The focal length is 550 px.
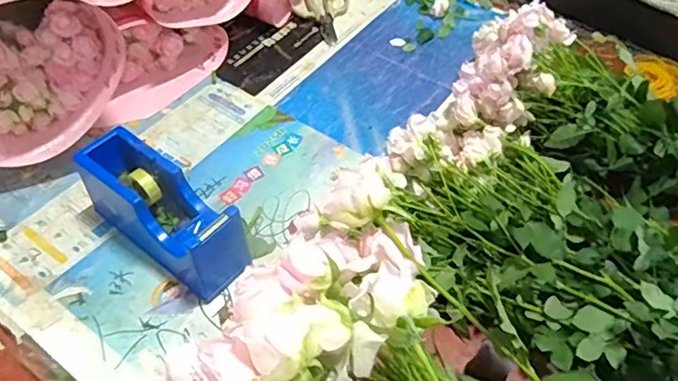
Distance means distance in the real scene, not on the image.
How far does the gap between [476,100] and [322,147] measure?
8.82 inches

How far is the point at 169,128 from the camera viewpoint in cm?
79.4

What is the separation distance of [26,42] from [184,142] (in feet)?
0.74

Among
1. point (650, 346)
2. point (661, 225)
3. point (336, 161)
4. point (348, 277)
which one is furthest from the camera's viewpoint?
point (336, 161)

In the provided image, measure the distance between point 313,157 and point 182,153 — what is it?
18.4 cm

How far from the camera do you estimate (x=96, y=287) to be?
0.63m

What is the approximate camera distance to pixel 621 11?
918mm

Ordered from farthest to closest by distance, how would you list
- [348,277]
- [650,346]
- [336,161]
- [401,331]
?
[336,161] > [650,346] > [348,277] > [401,331]

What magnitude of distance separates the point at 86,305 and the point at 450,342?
15.95 inches

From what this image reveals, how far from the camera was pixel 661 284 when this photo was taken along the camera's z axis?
55.5 centimetres

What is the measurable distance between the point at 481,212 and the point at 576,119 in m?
0.19

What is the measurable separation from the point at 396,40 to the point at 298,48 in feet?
0.55

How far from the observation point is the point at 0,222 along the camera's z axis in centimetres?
68.1

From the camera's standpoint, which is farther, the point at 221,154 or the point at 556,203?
the point at 221,154

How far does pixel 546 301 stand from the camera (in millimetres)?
566

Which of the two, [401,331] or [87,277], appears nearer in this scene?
[401,331]

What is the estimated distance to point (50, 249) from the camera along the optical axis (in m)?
0.66

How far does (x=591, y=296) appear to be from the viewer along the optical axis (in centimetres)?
56.2

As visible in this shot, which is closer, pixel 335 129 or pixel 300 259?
pixel 300 259

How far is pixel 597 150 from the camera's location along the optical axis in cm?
68.5

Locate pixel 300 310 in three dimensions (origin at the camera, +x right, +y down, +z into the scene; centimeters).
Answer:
(-1.6, 5.0, 22.8)

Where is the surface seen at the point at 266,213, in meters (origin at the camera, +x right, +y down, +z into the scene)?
(-0.093, 0.030, 0.701)

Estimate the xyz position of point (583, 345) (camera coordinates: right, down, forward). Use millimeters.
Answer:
(244, 154, 543)
